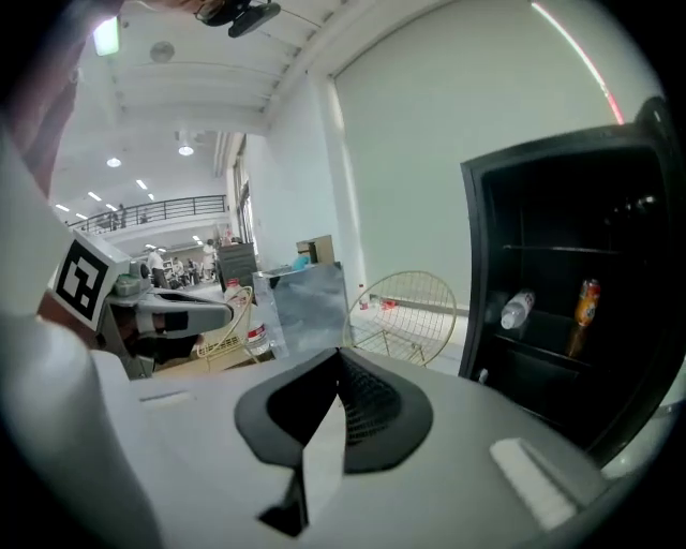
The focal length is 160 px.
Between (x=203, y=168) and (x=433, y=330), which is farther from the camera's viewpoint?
(x=203, y=168)

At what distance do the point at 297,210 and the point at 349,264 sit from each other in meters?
0.780

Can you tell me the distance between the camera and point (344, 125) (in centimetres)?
111.2

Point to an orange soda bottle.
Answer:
[584, 302]

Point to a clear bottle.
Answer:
[518,312]

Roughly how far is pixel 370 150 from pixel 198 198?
716.0 centimetres

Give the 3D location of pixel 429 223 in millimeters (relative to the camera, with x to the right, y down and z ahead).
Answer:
(519, -255, 861)

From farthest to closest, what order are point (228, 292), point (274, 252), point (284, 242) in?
point (274, 252), point (284, 242), point (228, 292)

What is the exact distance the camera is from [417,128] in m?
0.732

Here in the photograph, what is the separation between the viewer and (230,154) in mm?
4412

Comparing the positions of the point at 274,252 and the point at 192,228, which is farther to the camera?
the point at 192,228

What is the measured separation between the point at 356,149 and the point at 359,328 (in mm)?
1387

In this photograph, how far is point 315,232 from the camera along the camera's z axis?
1340mm

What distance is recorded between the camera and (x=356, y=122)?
102.5cm

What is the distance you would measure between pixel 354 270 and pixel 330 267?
220 millimetres

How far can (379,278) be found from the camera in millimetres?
1221

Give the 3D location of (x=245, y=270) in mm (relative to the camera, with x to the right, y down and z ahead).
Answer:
(-1282, 49, 2018)

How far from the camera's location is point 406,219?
0.959 m

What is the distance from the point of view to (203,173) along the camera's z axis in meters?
4.671
